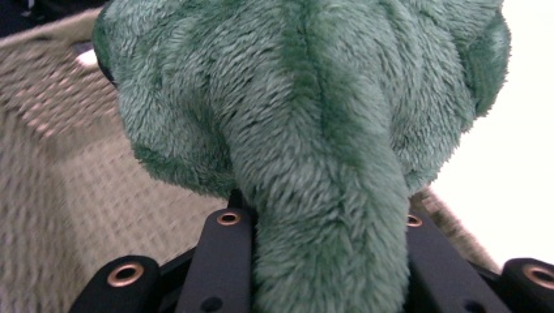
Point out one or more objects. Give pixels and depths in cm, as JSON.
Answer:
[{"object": "woven basket", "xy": [59, 162], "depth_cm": 30.4}, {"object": "plush toy", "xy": [307, 131], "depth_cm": 6.7}]

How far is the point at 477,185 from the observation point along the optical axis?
28.6cm

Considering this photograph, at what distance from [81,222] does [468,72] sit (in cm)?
32.7

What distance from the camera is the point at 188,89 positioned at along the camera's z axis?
79 millimetres

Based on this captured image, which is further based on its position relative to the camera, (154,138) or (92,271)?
(92,271)

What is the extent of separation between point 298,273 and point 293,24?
60 mm

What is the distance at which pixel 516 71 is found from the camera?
1.158 ft

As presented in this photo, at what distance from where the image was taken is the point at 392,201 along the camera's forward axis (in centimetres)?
6.4

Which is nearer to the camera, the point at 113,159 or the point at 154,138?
the point at 154,138

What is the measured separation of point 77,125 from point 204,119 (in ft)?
1.043

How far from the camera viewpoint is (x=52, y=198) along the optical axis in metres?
0.276

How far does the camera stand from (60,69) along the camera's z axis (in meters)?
0.269

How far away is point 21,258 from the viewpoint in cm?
21.3

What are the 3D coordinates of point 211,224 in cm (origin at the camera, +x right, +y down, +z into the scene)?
(-1.8, 1.8, 7.6)

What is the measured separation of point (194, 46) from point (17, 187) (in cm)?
26.5

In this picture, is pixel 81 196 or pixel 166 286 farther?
pixel 81 196

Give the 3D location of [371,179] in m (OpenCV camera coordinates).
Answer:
(0.021, 0.005, 0.064)

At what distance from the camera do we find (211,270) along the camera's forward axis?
6.1 cm
